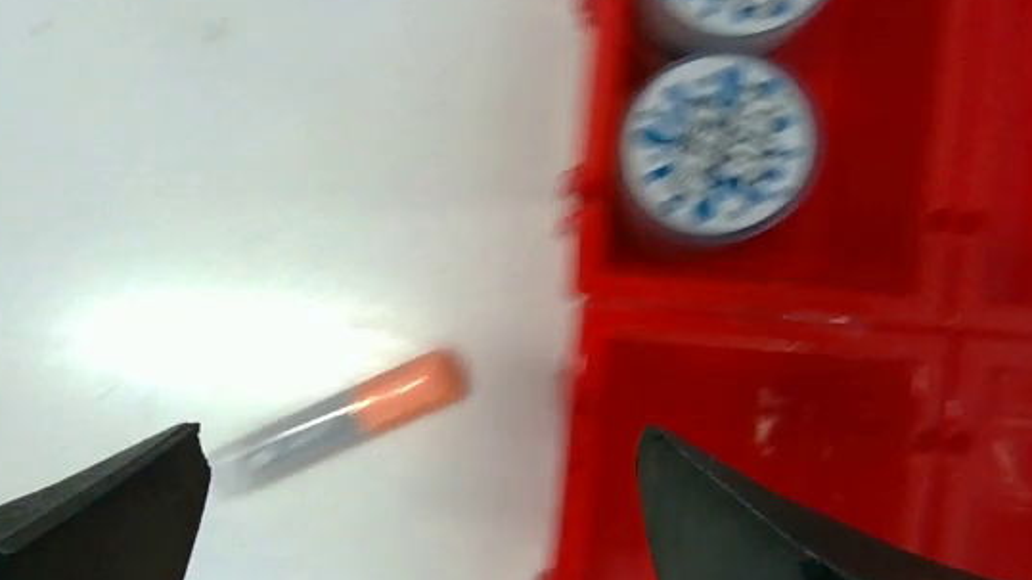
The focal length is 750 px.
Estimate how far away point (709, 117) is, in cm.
24.6
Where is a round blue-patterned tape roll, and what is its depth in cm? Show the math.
Position in the image: (722, 133)
Endpoints: (621, 150), (818, 150)
Span in the image = 818 - 621 = 197 px
True span ≈ 6.3 cm
Depth = focal length · true span / span in the image = 750 · 6.3 / 197 = 24.0 cm
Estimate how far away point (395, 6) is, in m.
0.325
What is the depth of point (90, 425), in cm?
34.3
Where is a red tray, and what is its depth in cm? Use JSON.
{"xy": [849, 355], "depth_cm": 23.7}
